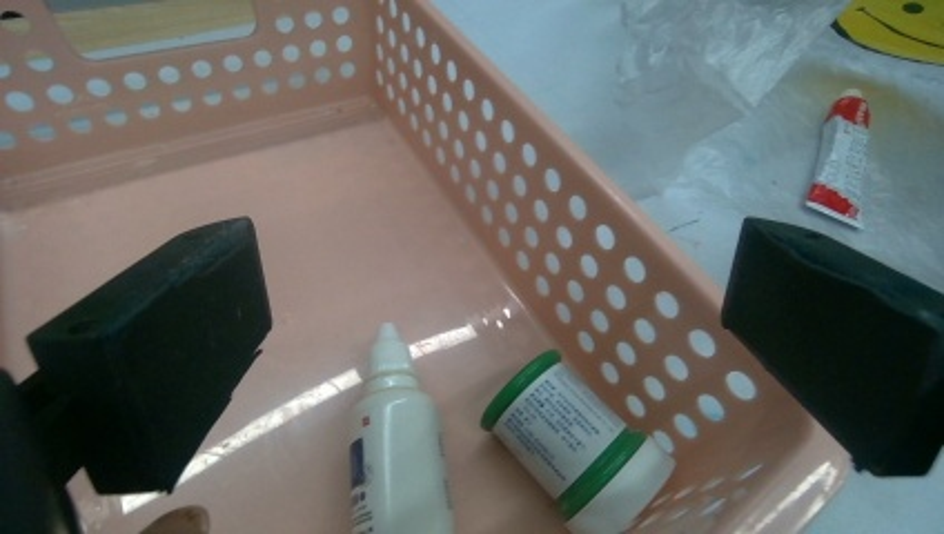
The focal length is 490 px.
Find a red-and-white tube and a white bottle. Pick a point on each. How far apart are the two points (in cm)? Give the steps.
Red-and-white tube: at (833, 196), depth: about 28.5 cm
White bottle: at (401, 506), depth: about 14.2 cm
Offset in the image plane: about 26.1 cm
Depth offset = 28.5 - 14.2 = 14.3 cm
Straight-line distance = sqrt(offset in the image plane^2 + depth offset^2) = sqrt(26.1^2 + 14.3^2) = 29.8 cm
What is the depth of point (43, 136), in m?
0.225
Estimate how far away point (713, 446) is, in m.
0.150
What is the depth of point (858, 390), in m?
0.063
